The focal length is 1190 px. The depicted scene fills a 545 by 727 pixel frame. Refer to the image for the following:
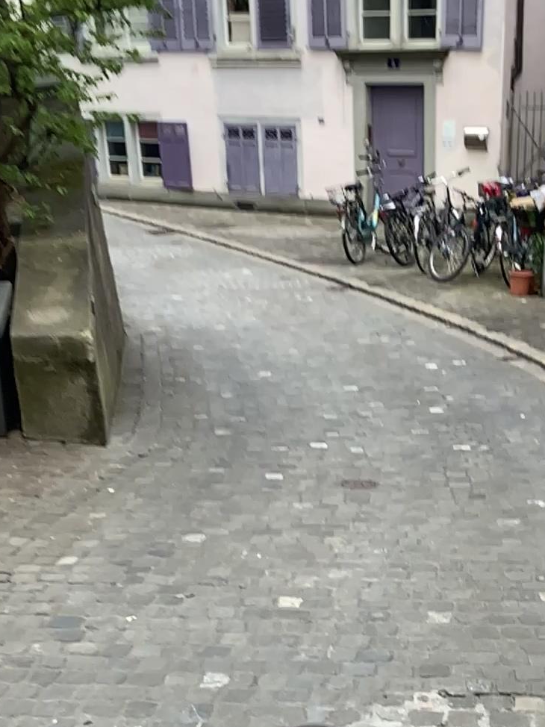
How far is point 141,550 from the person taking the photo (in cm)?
452

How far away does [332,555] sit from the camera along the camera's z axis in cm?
441

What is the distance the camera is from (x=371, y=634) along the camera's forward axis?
12.0ft

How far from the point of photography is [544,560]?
4.27 meters

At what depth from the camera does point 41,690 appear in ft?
10.9

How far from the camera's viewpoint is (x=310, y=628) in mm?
3730

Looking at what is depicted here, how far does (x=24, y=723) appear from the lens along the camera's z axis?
10.3 feet
